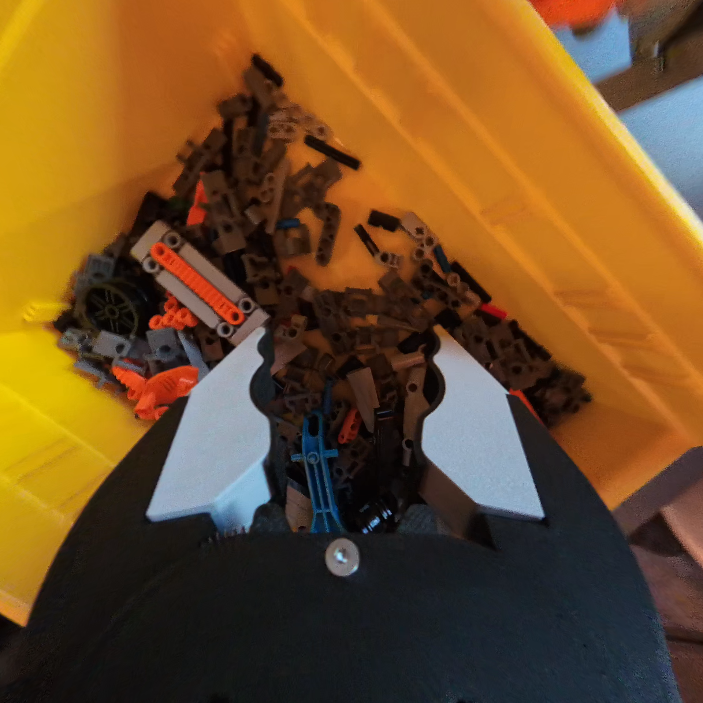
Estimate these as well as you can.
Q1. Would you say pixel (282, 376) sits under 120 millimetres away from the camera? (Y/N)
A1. N

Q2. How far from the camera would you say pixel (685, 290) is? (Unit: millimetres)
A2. 83

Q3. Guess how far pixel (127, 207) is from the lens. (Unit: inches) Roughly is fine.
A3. 6

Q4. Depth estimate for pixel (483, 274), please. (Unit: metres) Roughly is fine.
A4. 0.16

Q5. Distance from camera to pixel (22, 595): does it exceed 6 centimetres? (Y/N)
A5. Y

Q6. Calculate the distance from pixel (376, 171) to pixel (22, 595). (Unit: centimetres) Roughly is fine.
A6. 22

